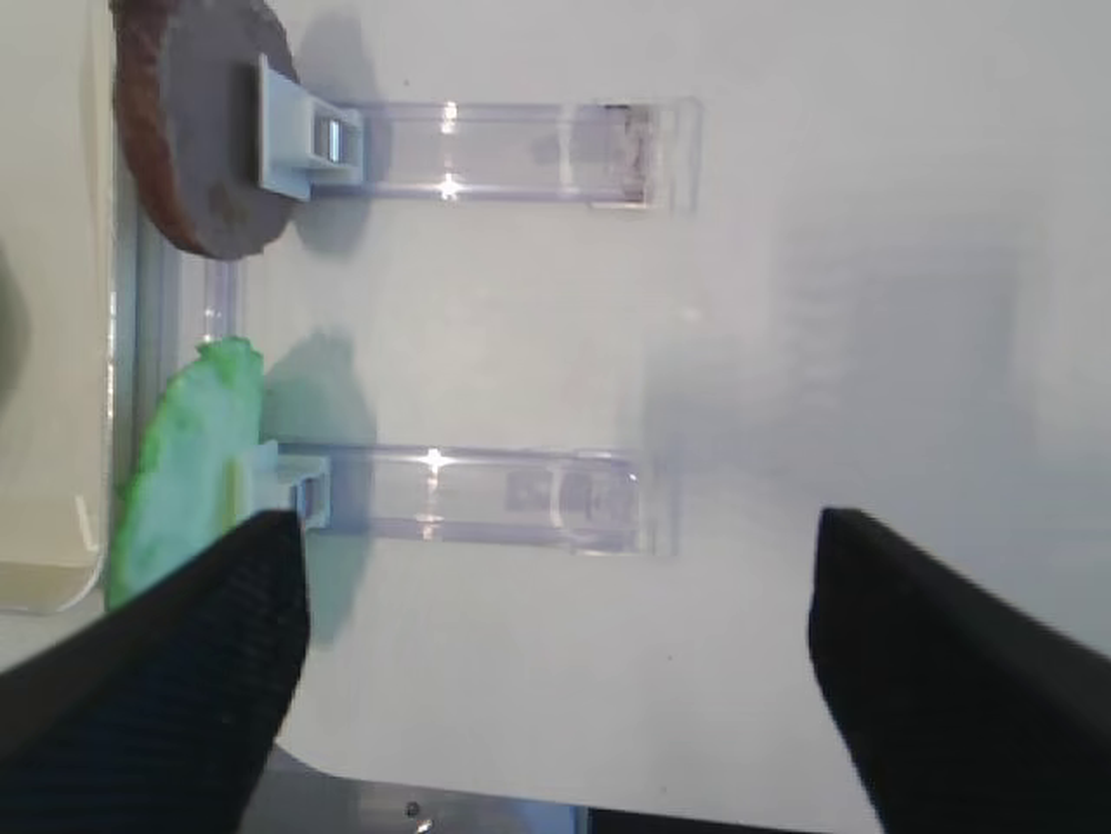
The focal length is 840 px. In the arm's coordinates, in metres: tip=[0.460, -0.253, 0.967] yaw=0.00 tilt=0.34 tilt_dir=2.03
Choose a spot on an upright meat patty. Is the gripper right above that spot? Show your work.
Upright meat patty: pixel (188, 132)
Spot straight below the gripper: (633, 420)
Offset right in the image ~ -0.117 m
Offset up in the image ~ 0.085 m
Image right, in the arm's axes = (cos(yaw), sin(yaw)) = (cos(0.00), sin(0.00)) = (1.000, 0.000)
Image up, in the arm's axes = (-sin(yaw), cos(yaw)) = (0.000, 1.000)
Move = offset right * image right + offset up * image up = -0.117 * (1.000, 0.000) + 0.085 * (0.000, 1.000) = (-0.117, 0.085) m
Target = tip + move = (0.460, -0.253) + (-0.117, 0.085) = (0.343, -0.168) m
Distance to move = sqrt((-0.117)**2 + 0.085**2) = 0.145 m
Lined up (within 0.02 m)? 0.145 >= 0.02, so no
